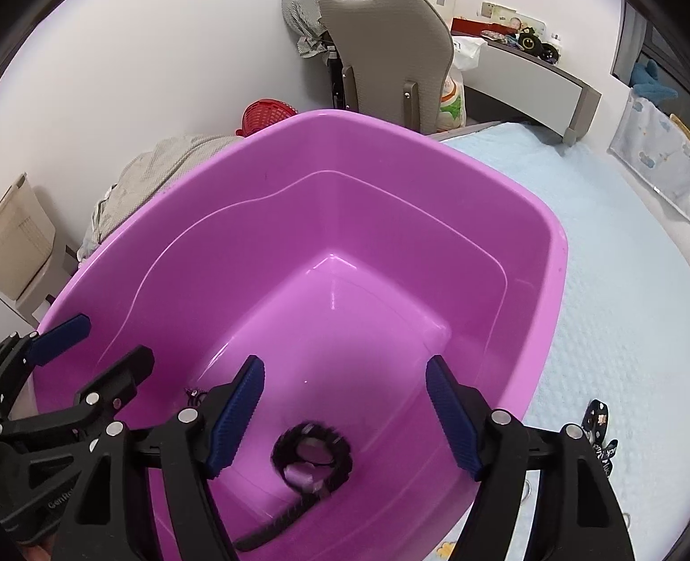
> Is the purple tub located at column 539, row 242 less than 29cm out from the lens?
Yes.
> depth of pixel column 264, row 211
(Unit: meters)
Looking through the camera, pixel column 264, row 211 is about 0.248m away.
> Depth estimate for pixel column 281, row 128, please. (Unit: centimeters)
Looking through the camera, pixel column 281, row 128 is about 20.8cm away.
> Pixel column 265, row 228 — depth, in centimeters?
Looking through the camera, pixel column 265, row 228 is about 26.0cm away.
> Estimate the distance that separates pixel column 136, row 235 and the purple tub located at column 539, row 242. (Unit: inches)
The estimated distance from the purple tub located at column 539, row 242 to pixel column 136, row 235 is 11.2in.
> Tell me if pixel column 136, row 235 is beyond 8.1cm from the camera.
Yes.
